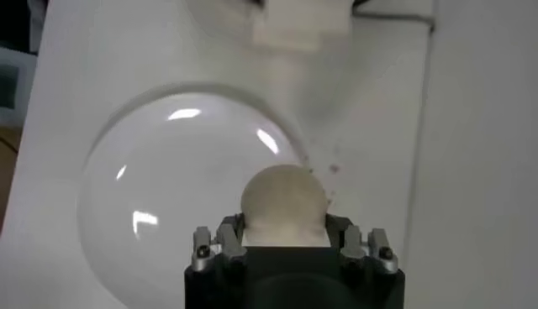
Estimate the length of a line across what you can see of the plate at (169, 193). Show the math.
Physical size ≈ 29.9 cm
Opposite edges: (99, 276), (239, 102)
Size in pixels = sqrt((239 - 99)^2 + (276 - 102)^2) = 223 px
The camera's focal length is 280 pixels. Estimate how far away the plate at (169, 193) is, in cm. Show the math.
Distance from the camera = focal length * physical size / size in pixels = 280 * 29.9 / 223 = 37.5 cm
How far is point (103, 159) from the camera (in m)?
0.362
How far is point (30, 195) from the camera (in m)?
0.362
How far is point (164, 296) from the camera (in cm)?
38.3
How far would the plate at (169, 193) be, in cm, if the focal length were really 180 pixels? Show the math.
Distance from the camera = focal length * physical size / size in pixels = 180 * 29.9 / 223 = 24.1 cm
